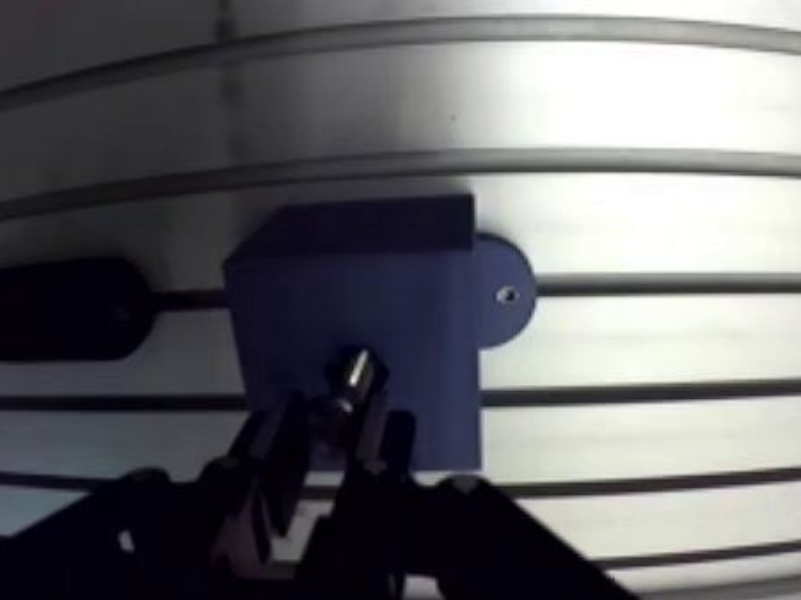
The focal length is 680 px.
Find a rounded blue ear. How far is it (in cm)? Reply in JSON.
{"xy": [507, 288], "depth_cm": 25.7}
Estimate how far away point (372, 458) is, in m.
0.143
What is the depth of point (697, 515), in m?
0.315
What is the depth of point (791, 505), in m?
0.312
